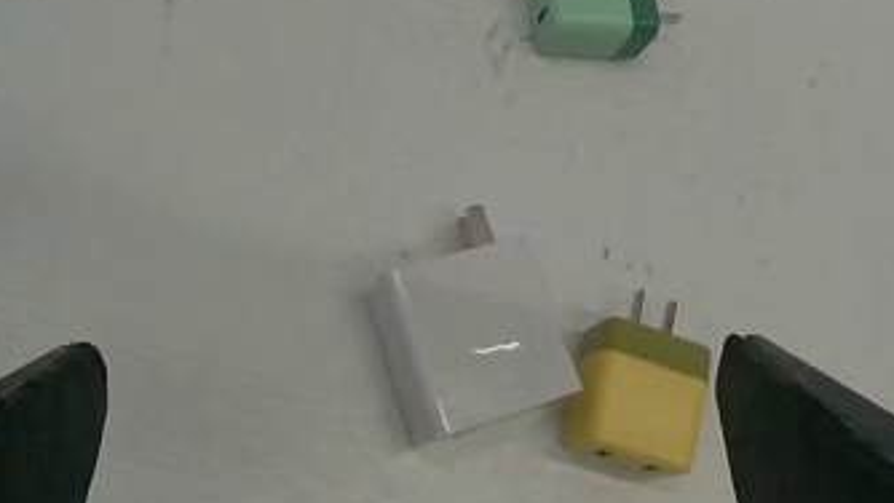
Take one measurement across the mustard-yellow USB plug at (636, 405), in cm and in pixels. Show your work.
True span ≈ 4.6 cm
Endpoints: (626, 465), (651, 328)
Apparent span = √((651 - 626)² + (465 - 328)²) = 139 px
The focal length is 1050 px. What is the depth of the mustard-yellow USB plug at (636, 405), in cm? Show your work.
Depth = focal length · true span / apparent span = 1050 · 4.6 / 139 = 34.7 cm
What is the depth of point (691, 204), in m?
0.41
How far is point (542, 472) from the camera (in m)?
0.35
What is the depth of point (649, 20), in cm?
40.3
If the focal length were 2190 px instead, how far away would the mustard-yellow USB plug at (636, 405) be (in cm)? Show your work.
Depth = focal length · true span / apparent span = 2190 · 4.6 / 139 = 72.5 cm
